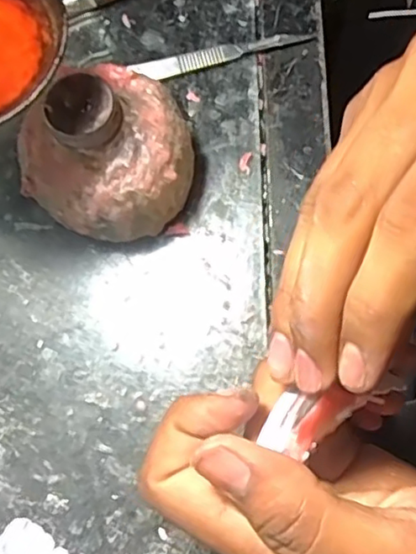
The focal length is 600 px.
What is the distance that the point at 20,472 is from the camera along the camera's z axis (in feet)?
0.919

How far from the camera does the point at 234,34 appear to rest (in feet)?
1.044

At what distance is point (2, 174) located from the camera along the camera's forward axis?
312 millimetres

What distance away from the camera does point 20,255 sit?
302mm

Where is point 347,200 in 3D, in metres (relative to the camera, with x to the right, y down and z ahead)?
(0.038, -0.021, 0.160)

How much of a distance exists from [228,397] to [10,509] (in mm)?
138

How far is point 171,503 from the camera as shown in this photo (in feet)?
0.642

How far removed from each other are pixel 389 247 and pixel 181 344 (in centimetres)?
15.3

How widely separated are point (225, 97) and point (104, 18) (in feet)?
0.270

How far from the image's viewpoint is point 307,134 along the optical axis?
30.4 cm

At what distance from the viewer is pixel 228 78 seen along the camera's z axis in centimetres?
31.4

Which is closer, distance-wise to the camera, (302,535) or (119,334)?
(302,535)

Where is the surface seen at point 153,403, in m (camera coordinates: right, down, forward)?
(-0.025, 0.057, 0.282)

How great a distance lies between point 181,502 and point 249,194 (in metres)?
0.156

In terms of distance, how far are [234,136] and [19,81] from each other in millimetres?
124

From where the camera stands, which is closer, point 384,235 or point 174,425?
point 384,235

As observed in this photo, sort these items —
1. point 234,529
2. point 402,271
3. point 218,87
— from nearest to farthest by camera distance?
1. point 402,271
2. point 234,529
3. point 218,87

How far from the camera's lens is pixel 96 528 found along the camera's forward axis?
273mm

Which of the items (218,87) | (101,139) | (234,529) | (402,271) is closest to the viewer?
(402,271)

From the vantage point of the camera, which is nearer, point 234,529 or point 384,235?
point 384,235

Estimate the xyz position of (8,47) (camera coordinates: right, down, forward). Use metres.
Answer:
(-0.072, -0.083, 0.217)

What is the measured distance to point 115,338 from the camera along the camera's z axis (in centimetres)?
29.0
